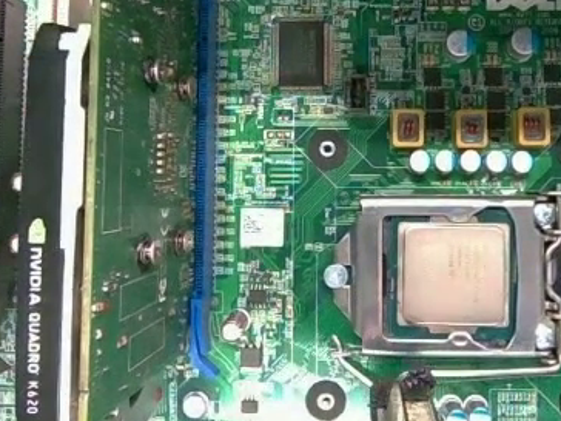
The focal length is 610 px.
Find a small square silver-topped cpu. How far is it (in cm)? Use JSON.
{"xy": [452, 281], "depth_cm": 17.8}
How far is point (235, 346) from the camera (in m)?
0.183
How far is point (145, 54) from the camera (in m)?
0.138
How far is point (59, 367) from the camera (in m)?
0.114
